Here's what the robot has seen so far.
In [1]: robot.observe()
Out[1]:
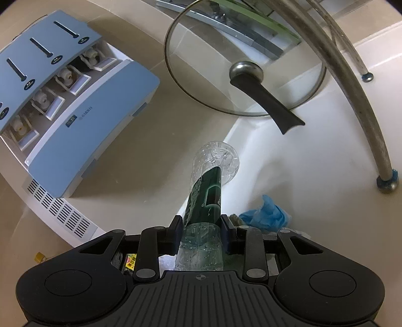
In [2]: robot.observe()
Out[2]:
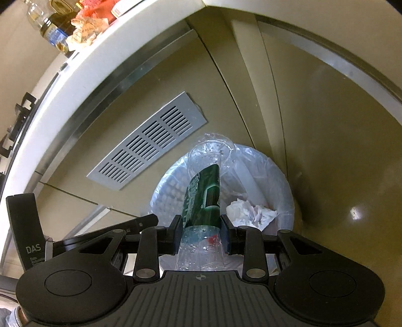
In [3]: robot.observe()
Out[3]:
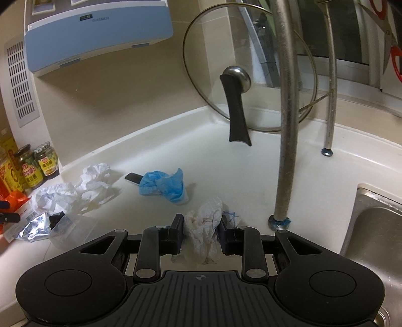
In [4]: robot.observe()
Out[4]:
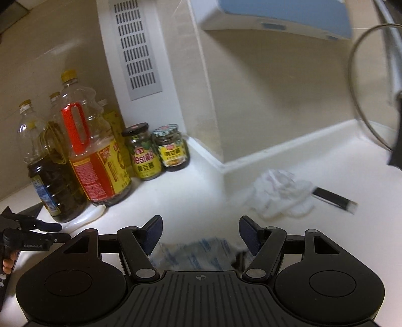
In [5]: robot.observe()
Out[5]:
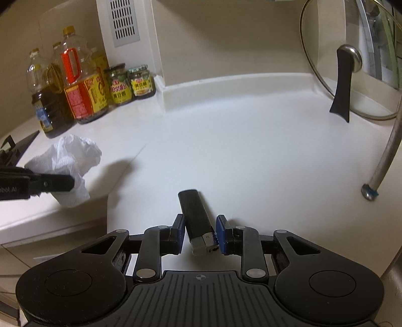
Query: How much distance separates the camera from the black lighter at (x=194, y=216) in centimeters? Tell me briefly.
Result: The black lighter at (x=194, y=216) sits 15.1 cm from the camera.
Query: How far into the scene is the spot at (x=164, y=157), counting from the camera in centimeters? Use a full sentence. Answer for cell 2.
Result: From the lens, the spot at (x=164, y=157) is about 33.6 cm away.
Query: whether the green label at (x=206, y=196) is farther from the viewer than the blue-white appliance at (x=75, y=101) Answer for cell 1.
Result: Nope.
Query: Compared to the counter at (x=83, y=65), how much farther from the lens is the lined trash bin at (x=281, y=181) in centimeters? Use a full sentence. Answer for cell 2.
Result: The distance from the camera to the lined trash bin at (x=281, y=181) minus the distance to the counter at (x=83, y=65) comes out to 10.2 cm.
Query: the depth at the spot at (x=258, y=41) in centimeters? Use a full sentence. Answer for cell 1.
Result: In camera coordinates, the spot at (x=258, y=41) has a depth of 33.8 cm.
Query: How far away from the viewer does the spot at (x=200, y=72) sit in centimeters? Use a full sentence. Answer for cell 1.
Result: Along the camera's viewing axis, the spot at (x=200, y=72) is 48.0 cm out.
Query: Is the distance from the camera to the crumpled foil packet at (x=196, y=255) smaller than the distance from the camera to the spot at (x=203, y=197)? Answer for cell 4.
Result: Yep.
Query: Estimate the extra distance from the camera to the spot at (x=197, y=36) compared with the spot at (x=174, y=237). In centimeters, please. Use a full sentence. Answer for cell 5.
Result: From the viewpoint, the spot at (x=197, y=36) is farther than the spot at (x=174, y=237) by approximately 22.3 cm.
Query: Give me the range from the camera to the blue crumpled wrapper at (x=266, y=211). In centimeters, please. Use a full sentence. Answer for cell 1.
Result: From the lens, the blue crumpled wrapper at (x=266, y=211) is about 21.1 cm away.
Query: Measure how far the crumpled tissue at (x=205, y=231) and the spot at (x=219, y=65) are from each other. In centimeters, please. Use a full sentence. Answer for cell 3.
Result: The spot at (x=219, y=65) lies at a distance from the crumpled tissue at (x=205, y=231) of about 50.8 cm.
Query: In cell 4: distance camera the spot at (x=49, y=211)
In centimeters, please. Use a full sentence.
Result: The spot at (x=49, y=211) has a depth from the camera of 32.8 cm.
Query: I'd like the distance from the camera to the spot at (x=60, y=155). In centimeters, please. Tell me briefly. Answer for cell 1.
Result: The spot at (x=60, y=155) is at a depth of 25.0 cm.
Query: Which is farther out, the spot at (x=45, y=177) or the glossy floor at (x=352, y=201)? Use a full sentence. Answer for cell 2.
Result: Measured from the camera, the farther of the spot at (x=45, y=177) and the glossy floor at (x=352, y=201) is the spot at (x=45, y=177).
